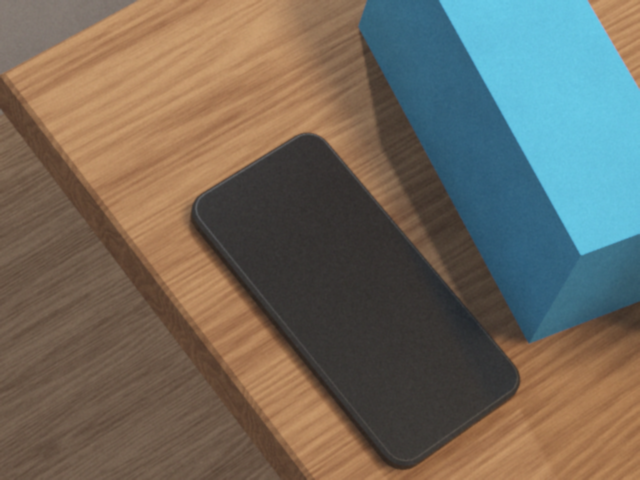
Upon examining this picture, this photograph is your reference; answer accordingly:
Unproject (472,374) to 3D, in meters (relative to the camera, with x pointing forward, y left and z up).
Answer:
(0.967, -0.064, -0.057)

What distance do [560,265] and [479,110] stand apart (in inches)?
2.96

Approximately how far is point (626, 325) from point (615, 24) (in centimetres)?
15.5

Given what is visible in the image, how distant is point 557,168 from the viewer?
3.047 ft

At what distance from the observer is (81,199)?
1.001 m

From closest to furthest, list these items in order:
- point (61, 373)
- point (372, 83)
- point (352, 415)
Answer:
1. point (352, 415)
2. point (372, 83)
3. point (61, 373)

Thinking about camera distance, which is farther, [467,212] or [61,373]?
[61,373]

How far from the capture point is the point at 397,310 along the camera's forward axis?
3.200 ft

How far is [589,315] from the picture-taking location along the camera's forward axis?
0.991 meters

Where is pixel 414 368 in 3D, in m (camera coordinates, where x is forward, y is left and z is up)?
(0.964, -0.040, -0.054)

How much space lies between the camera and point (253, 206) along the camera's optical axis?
38.85 inches

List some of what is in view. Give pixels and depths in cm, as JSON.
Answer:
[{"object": "phone", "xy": [355, 300], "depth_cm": 97.4}]

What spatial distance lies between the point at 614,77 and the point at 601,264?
0.263 ft

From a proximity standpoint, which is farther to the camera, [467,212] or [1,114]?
[1,114]

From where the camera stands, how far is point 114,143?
999 millimetres

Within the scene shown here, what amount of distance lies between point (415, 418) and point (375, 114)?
0.150 metres

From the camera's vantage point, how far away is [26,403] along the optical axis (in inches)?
69.61

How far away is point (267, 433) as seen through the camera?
3.138 feet
